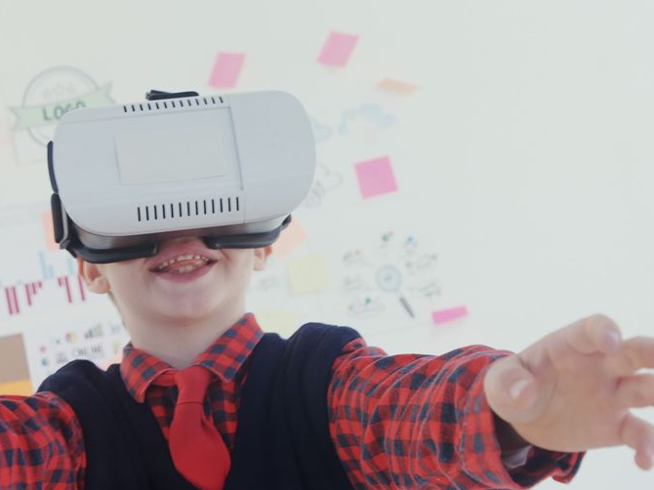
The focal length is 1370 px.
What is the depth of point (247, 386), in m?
1.06
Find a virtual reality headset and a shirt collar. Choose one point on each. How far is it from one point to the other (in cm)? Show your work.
Virtual reality headset: at (178, 173), depth ≈ 97.9 cm
Shirt collar: at (209, 358), depth ≈ 107.0 cm
Difference across the image ≈ 14.0 cm
Depth difference = 107.0 - 97.9 = 9.1 cm
Distance = √(difference across the image² + depth difference²) = √(14.0² + 9.1²) = 16.7 cm
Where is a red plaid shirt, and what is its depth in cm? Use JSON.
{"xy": [366, 404], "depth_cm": 98.2}
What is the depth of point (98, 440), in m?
1.05
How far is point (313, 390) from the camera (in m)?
1.04
